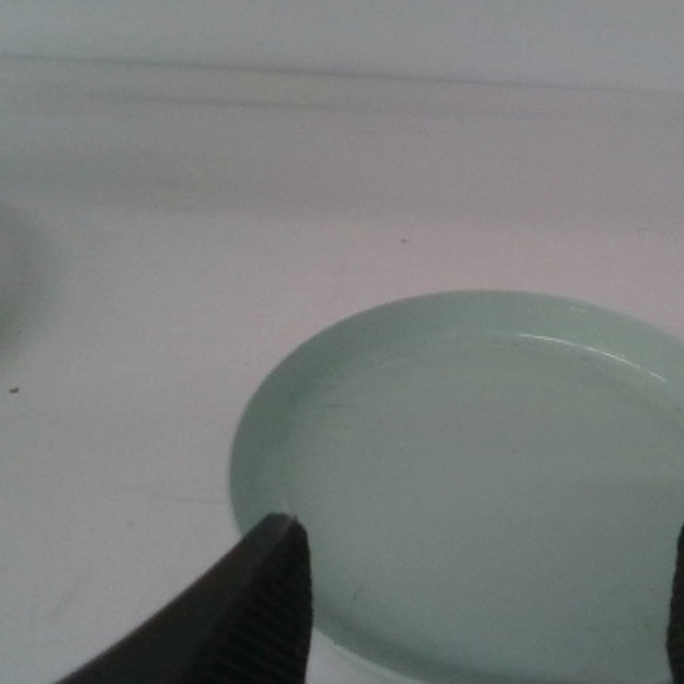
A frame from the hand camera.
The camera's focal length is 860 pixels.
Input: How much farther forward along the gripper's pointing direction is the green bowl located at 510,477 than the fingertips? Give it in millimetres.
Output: Approximately 171 millimetres.
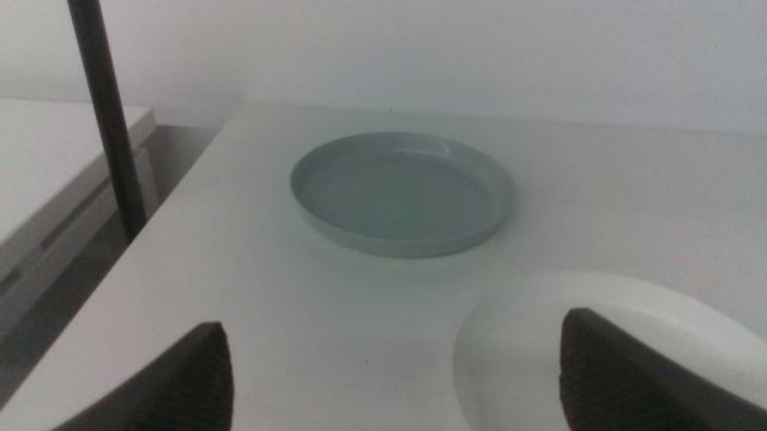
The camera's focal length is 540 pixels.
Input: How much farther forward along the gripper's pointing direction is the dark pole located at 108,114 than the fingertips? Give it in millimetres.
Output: Approximately 295 millimetres.
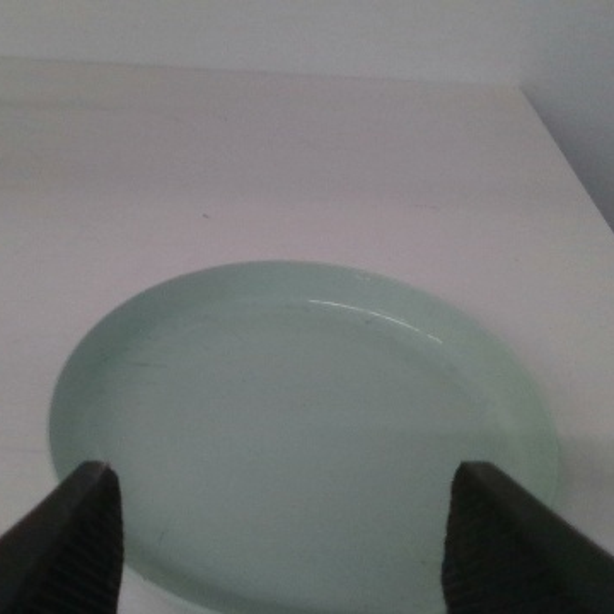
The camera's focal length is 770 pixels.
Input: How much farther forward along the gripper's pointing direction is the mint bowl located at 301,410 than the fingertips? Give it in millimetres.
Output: Approximately 180 millimetres.
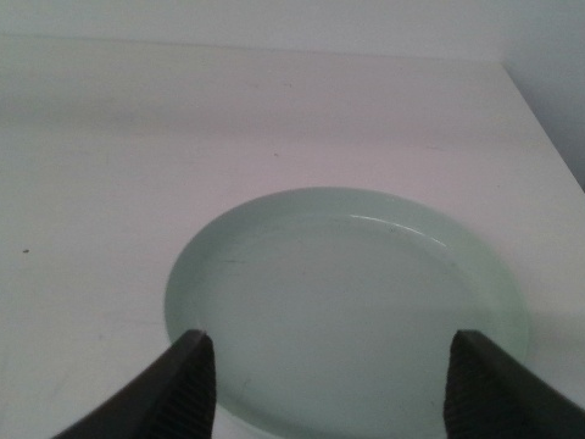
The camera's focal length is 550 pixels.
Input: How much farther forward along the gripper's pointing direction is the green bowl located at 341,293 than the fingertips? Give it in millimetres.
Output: Approximately 180 millimetres.
